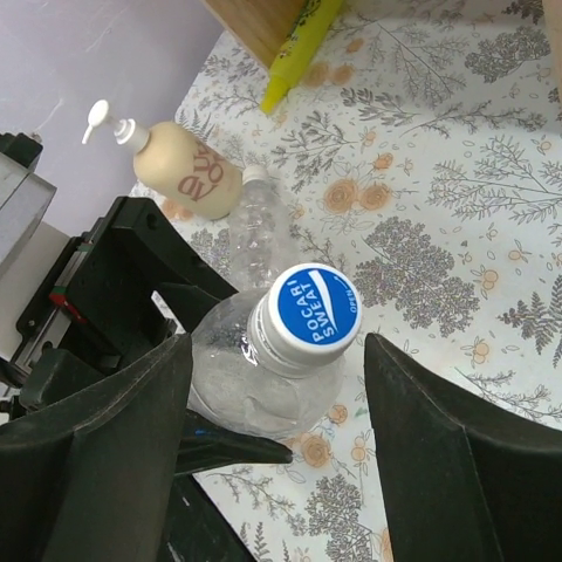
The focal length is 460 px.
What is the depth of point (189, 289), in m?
0.23
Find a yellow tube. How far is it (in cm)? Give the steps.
Pixel: (295, 55)
Edge pixels: (282, 44), (311, 60)
Span in pixels = √((311 - 282)² + (60 - 44)²) = 33 px
Physical span ≈ 4.0 cm
Depth = focal length × physical span / span in pixels = 460 × 4.0 / 33 = 55.8 cm
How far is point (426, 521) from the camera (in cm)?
8.4
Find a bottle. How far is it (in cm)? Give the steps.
Pixel: (172, 163)
Edge pixels: (91, 108), (236, 204)
Span in pixels = √((236 - 91)² + (204 - 108)²) = 174 px
Physical span ≈ 18.8 cm
Depth = focal length × physical span / span in pixels = 460 × 18.8 / 174 = 49.7 cm
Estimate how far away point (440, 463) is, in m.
0.08
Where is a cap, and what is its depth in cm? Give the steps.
Pixel: (131, 135)
Edge pixels: (88, 120), (149, 131)
Span in pixels = √((149 - 88)² + (131 - 120)²) = 62 px
Physical span ≈ 6.0 cm
Depth = focal length × physical span / span in pixels = 460 × 6.0 / 62 = 44.5 cm
